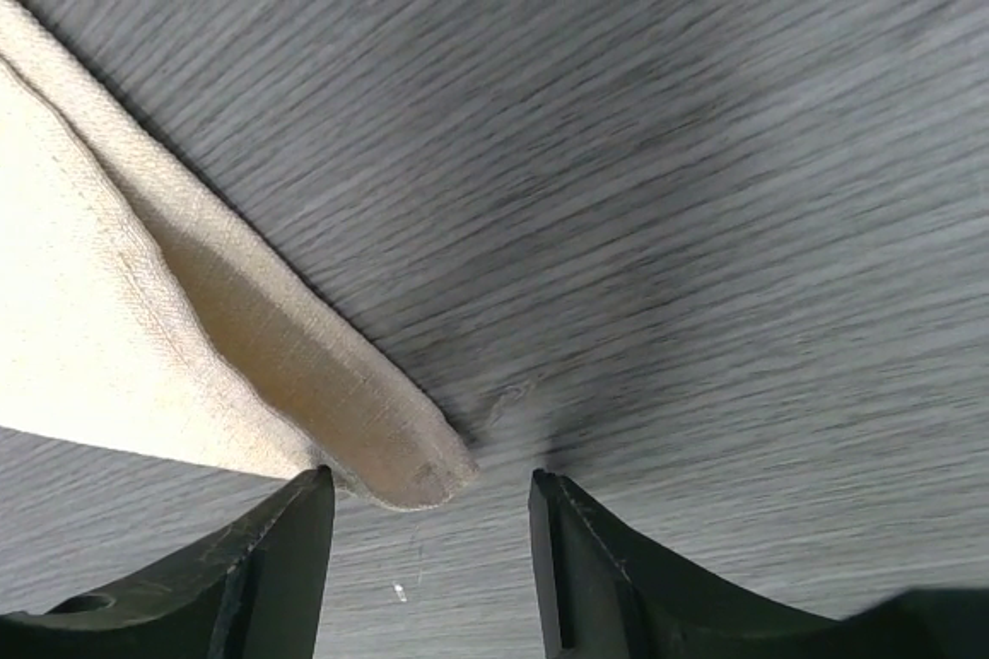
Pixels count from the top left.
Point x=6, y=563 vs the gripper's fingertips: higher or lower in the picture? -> Lower.
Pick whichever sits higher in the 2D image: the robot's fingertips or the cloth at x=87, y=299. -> The cloth at x=87, y=299.
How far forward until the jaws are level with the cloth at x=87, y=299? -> 4.0 centimeters.
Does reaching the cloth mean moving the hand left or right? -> Left.
